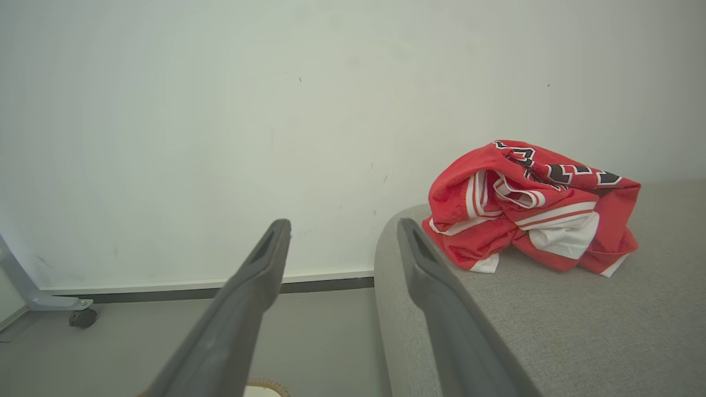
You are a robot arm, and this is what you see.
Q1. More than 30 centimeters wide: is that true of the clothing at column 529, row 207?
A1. No.

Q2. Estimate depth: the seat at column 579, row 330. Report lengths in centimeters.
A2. 24.8 centimeters.

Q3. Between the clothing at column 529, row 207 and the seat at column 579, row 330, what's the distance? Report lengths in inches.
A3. 5.1 inches.

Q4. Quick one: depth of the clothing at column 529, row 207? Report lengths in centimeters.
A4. 28.6 centimeters.

